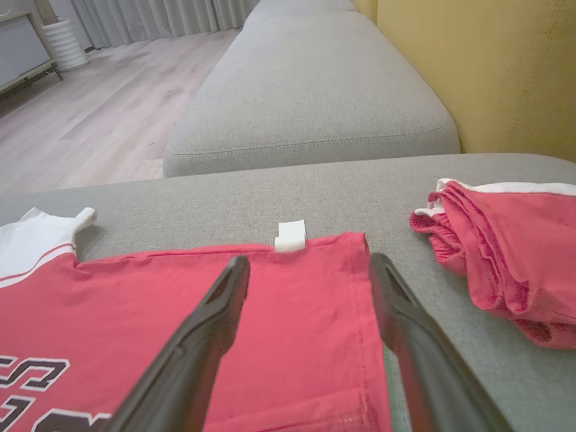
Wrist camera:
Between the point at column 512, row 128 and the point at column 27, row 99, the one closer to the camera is the point at column 512, row 128.
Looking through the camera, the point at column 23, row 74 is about 2.206m away.
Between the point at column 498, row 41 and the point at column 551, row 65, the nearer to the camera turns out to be the point at column 551, row 65.
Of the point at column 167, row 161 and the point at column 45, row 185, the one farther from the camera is the point at column 45, row 185.
